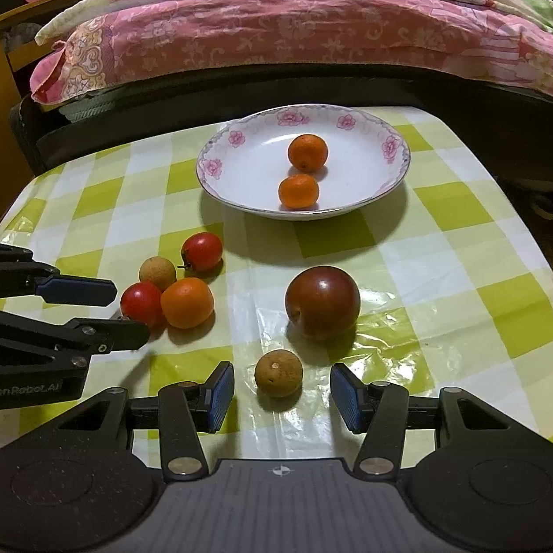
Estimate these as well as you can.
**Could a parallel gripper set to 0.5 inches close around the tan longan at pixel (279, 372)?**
No

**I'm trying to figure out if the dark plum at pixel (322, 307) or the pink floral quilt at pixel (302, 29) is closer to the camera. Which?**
dark plum

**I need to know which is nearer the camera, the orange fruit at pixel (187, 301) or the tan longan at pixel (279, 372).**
tan longan

